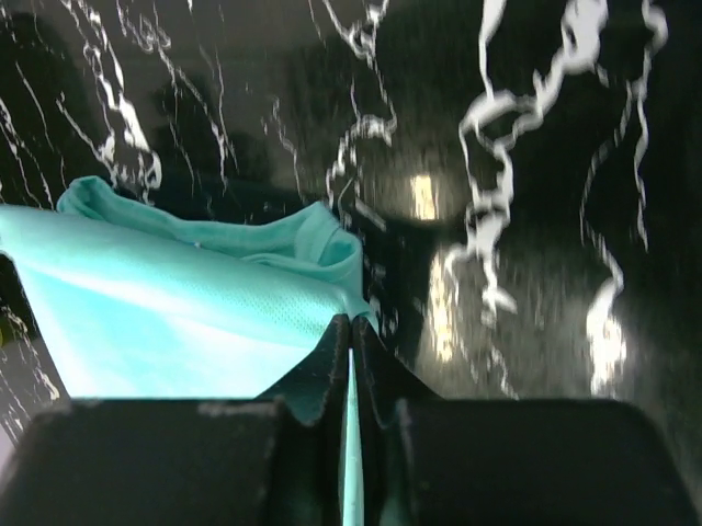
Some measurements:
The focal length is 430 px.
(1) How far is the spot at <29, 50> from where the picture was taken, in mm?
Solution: Its depth is about 254mm.
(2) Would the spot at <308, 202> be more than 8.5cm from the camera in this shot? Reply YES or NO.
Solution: YES
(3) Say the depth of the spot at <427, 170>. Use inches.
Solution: It's about 6.5in away.
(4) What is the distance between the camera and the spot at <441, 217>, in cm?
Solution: It's about 16.9cm away.
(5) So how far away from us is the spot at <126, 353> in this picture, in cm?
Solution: The camera is 22.0cm from the spot at <126, 353>.
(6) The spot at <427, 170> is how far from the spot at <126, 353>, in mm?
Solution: About 176mm, straight-line.
